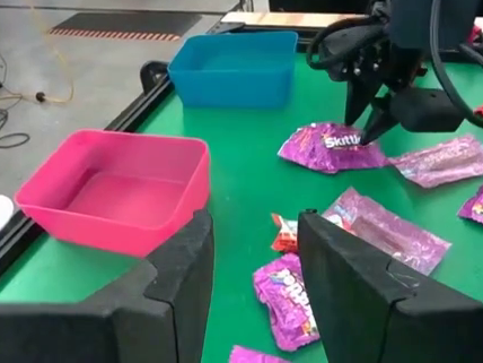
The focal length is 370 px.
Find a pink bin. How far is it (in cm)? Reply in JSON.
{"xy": [115, 191], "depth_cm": 45.7}
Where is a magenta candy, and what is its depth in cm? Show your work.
Location: (324, 147)
Endpoints: (281, 147), (378, 147)
Span in the image = 378 - 281 = 97 px
Physical span: about 11.6 cm
Depth = focal length * physical span / span in the image = 370 * 11.6 / 97 = 44.2 cm
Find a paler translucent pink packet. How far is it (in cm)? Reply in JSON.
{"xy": [459, 158], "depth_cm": 40.6}
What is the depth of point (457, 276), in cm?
31.4
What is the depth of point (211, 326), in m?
0.317
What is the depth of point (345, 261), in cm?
7.3
